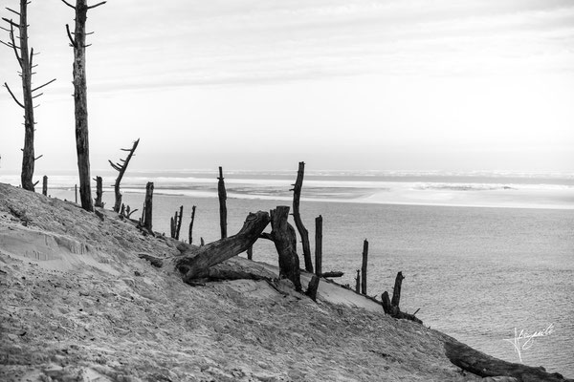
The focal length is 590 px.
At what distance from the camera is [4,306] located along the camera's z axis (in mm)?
7426

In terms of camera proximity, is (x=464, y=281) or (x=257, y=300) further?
(x=464, y=281)

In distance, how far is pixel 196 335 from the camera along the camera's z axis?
9141mm

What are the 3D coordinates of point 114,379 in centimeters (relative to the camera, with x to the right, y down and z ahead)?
(-193, 212, 660)

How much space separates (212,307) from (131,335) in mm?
2645

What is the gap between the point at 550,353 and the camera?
55.0 feet

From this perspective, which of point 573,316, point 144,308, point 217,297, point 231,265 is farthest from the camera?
point 573,316

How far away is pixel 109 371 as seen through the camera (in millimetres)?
6656

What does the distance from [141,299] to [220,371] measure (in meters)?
2.42

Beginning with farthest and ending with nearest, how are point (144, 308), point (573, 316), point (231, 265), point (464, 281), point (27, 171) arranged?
point (464, 281) > point (573, 316) > point (27, 171) > point (231, 265) > point (144, 308)

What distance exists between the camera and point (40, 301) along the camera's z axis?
26.2 feet

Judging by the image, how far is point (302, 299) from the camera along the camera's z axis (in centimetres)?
1320

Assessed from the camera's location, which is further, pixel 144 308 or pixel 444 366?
pixel 444 366

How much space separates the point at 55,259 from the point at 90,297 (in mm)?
1279

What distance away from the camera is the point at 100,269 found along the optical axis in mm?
10141

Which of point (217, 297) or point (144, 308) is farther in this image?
point (217, 297)

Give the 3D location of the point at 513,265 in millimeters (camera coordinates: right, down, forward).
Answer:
(11208, 3720, 29203)

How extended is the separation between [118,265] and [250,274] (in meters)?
3.33

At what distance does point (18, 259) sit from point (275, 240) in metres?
6.31

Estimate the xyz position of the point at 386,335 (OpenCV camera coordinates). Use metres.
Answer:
(2.16, 3.16, 12.84)

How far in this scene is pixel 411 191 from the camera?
77062 mm

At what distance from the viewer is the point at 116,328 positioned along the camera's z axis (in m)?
8.16

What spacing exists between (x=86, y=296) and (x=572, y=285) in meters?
22.5
